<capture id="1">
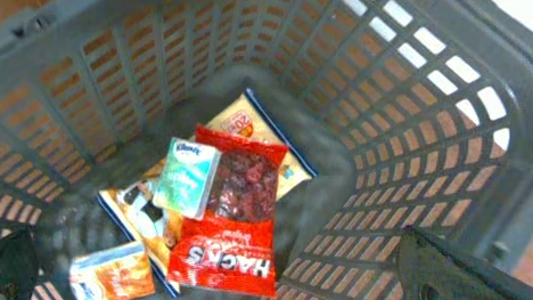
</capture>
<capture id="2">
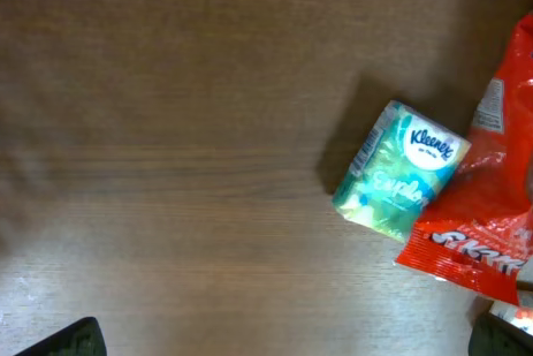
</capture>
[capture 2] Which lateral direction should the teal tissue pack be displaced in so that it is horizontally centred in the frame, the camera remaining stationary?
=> left
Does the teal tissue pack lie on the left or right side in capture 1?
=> left
